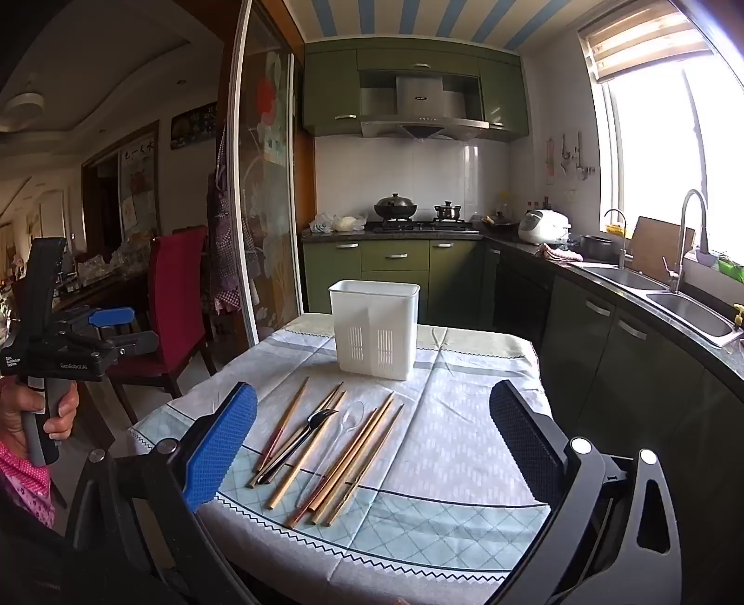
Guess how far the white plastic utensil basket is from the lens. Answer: 44.8 centimeters
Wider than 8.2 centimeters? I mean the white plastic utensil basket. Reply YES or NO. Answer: YES
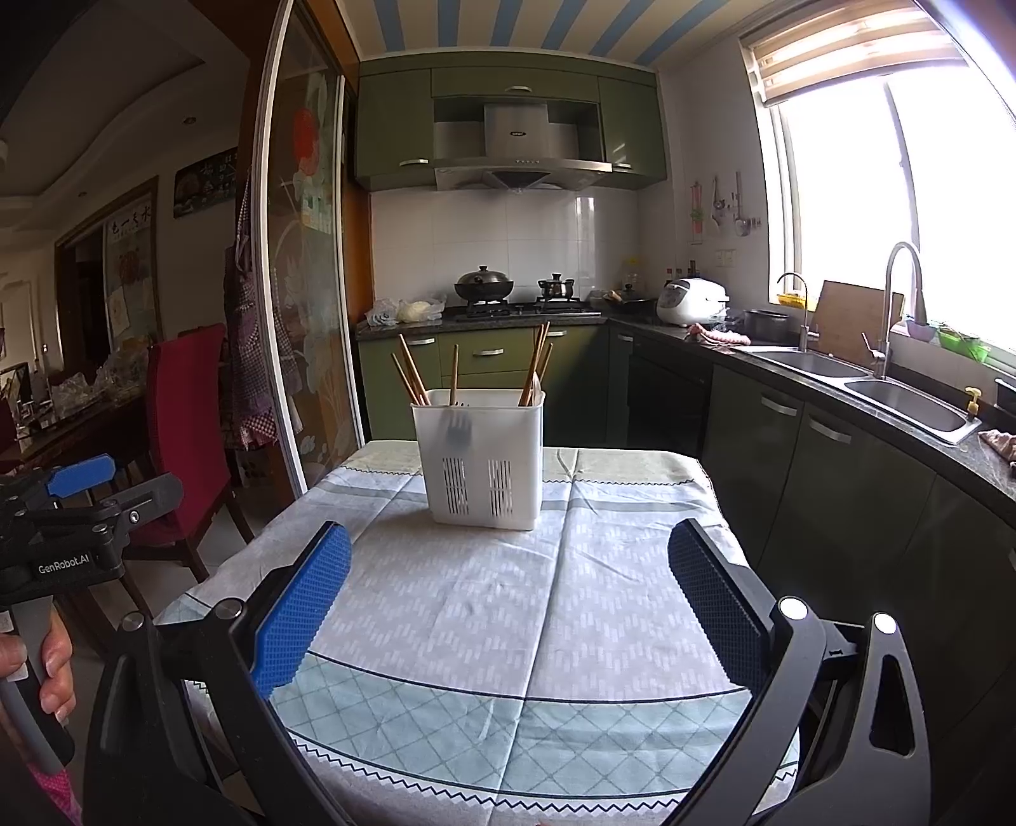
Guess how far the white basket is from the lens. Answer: 41.8 centimeters
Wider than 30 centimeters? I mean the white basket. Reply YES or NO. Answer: NO
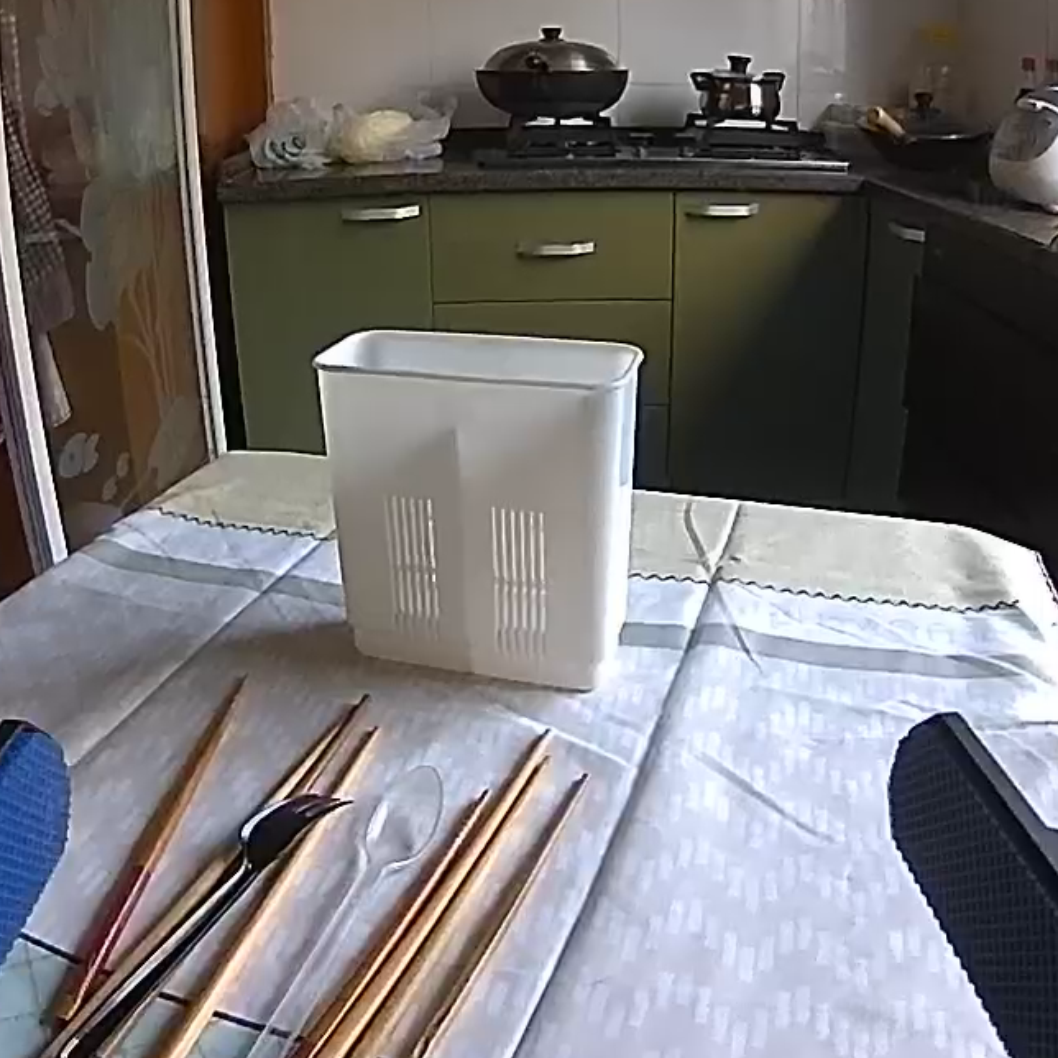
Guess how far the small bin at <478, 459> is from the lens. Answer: 44.0 centimeters
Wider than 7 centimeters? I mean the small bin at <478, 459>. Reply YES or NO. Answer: YES
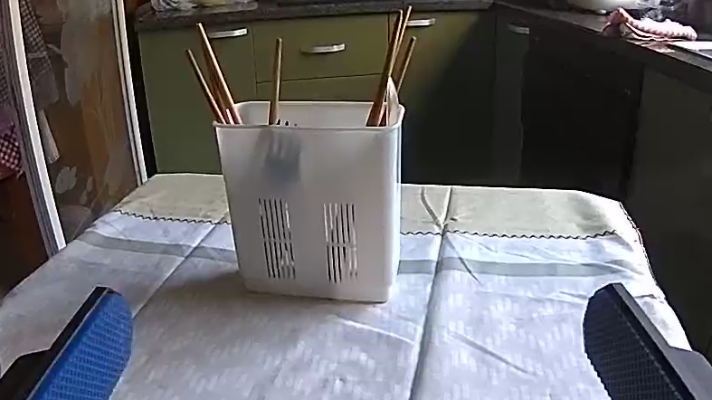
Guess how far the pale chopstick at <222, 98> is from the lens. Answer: 42.9 centimeters
